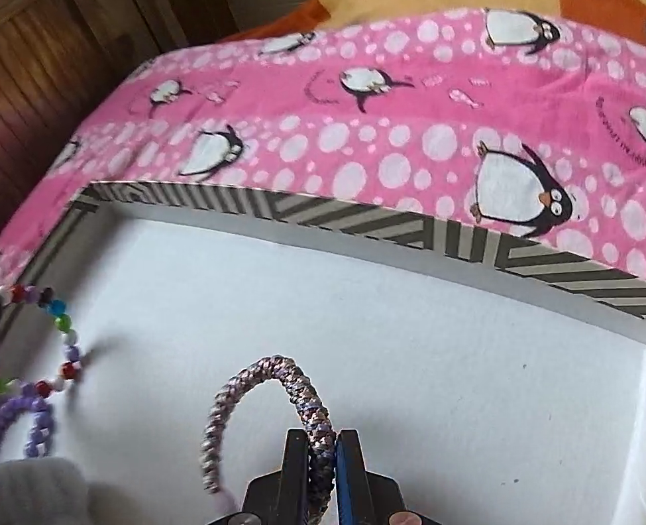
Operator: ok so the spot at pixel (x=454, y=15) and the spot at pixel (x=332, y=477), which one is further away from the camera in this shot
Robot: The spot at pixel (x=454, y=15) is the more distant one.
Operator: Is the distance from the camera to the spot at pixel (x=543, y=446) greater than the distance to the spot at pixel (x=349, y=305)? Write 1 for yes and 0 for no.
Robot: 0
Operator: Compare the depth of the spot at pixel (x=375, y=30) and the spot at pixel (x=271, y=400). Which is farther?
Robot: The spot at pixel (x=375, y=30), I'd say.
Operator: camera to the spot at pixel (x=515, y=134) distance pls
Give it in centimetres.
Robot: It's 19.8 centimeters away.
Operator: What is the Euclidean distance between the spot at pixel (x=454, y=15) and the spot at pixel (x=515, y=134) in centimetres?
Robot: Straight line: 12.2 centimeters.
